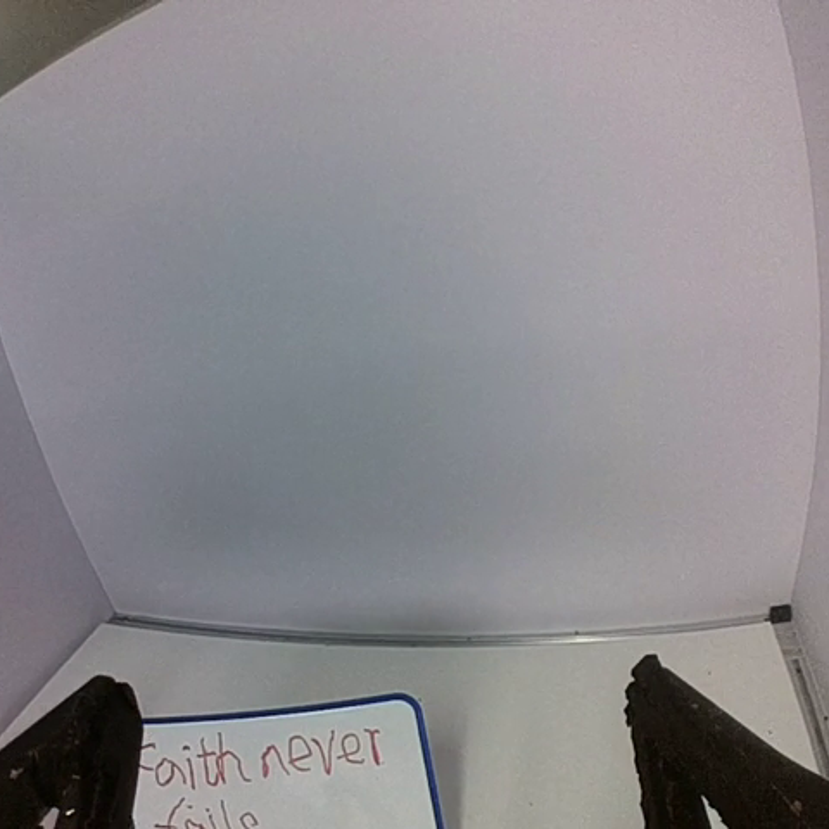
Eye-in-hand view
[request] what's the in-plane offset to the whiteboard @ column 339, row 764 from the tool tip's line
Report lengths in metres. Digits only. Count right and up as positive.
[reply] (-0.035, -0.385)
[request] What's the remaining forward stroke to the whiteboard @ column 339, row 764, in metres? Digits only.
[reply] 0.214
